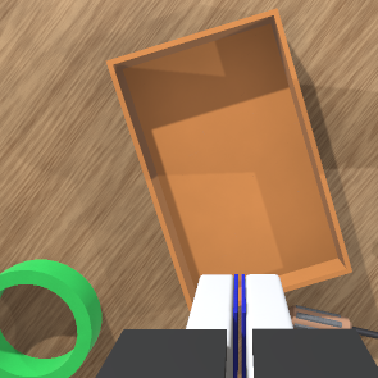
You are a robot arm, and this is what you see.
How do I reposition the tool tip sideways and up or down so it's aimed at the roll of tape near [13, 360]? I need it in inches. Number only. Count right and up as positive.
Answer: (-7.3, -5.2)
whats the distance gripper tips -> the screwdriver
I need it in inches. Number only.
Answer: 9.0
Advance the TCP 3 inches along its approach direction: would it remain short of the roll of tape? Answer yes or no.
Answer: Yes.
